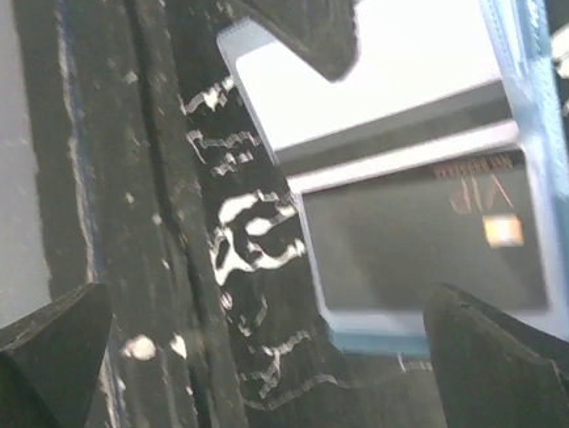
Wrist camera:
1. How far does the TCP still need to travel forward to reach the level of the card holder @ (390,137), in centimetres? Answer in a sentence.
For the fingertips to be even with the card holder @ (390,137), the arm must advance 6.1 cm.
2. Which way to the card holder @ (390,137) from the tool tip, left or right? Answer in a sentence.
Measured against the claw, the card holder @ (390,137) lies right.
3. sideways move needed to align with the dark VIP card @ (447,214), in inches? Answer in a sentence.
Relative to the jaws, the side-to-side position of the dark VIP card @ (447,214) is 2.5 in right.
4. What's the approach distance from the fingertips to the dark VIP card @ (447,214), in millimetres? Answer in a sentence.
Along where the gripper points, the separation between its tips and the dark VIP card @ (447,214) is 45 mm.
